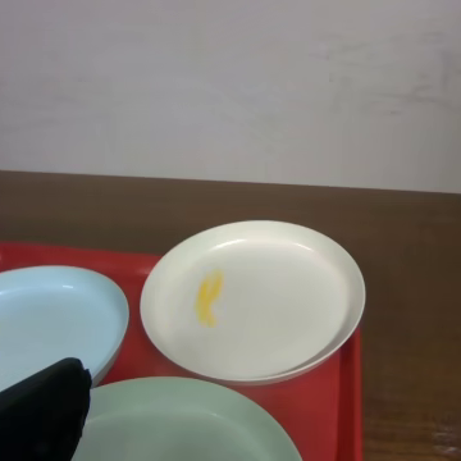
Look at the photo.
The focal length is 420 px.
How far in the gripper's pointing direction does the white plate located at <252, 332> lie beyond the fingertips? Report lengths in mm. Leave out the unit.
200
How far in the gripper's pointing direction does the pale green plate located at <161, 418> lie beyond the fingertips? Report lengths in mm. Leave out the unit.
120
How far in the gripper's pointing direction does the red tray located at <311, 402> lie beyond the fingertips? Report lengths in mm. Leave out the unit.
137
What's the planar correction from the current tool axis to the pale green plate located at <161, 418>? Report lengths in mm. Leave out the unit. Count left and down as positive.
[80, 151]
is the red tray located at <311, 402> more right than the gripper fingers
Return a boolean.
true
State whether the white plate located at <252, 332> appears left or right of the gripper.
left
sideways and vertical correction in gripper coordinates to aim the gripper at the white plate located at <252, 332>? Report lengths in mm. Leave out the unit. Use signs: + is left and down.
[27, 145]
